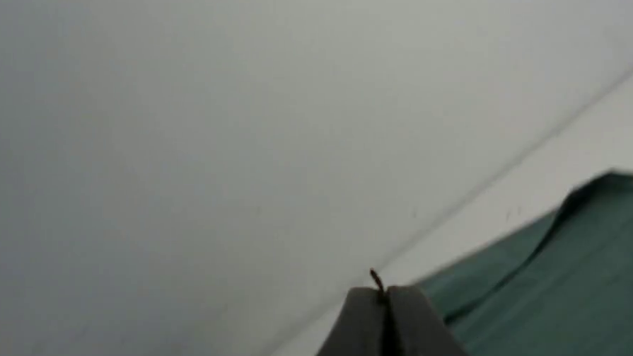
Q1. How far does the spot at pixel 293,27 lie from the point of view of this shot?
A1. It's roughly 76.0 cm from the lens.

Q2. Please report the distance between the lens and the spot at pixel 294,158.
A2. Its depth is about 82.7 cm.

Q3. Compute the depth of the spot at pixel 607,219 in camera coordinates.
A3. Close to 51.3 cm.

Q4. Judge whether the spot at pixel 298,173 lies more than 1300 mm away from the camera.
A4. no

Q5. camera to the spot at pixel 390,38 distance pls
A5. I'd estimate 75.9 cm.

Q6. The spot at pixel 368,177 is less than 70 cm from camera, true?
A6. no

